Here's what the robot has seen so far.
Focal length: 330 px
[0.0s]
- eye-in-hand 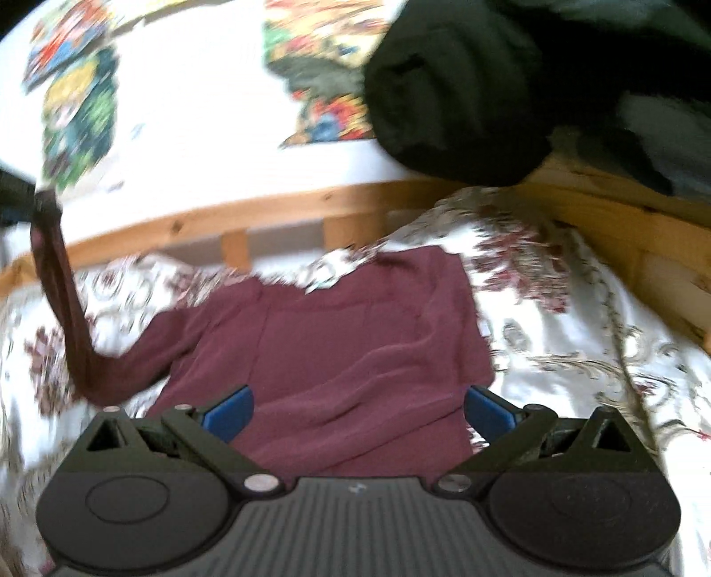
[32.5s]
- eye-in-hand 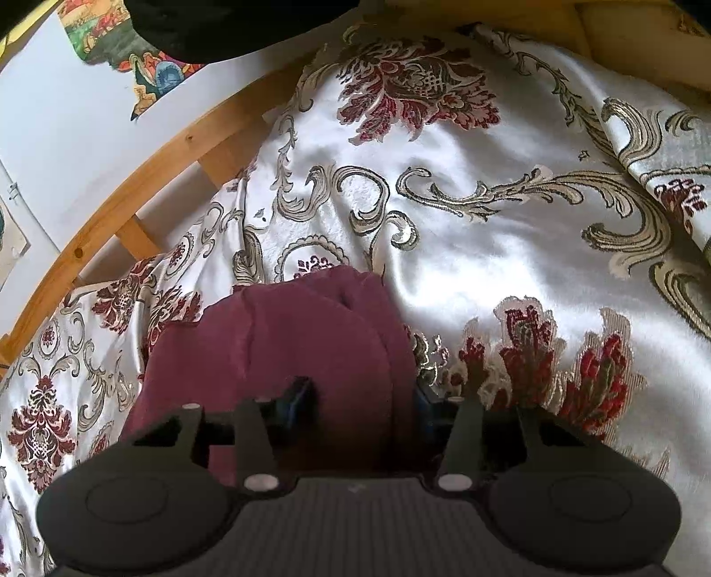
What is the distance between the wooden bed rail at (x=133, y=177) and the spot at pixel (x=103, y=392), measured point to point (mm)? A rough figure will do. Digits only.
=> 316
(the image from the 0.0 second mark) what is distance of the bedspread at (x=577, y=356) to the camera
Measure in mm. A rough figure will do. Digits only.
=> 293
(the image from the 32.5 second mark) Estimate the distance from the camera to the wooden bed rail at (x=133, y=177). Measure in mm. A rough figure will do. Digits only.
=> 388
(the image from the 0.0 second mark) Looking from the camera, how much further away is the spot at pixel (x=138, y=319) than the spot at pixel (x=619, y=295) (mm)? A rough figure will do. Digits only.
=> 156
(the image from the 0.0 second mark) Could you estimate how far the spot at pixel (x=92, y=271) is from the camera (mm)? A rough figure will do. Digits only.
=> 446
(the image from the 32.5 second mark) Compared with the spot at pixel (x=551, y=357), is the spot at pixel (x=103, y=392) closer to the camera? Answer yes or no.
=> No
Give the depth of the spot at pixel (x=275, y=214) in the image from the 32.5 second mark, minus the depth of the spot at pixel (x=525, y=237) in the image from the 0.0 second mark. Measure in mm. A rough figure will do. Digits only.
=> -110
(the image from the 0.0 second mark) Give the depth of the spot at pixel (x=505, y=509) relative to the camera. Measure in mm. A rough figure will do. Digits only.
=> 45
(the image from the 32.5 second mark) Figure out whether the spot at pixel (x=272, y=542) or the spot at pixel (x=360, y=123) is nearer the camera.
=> spot at pixel (x=272, y=542)
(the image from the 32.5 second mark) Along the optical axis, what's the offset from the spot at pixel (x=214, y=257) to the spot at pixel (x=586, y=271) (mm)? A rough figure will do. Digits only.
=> -202
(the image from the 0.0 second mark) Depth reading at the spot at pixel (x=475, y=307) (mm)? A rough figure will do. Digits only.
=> 330
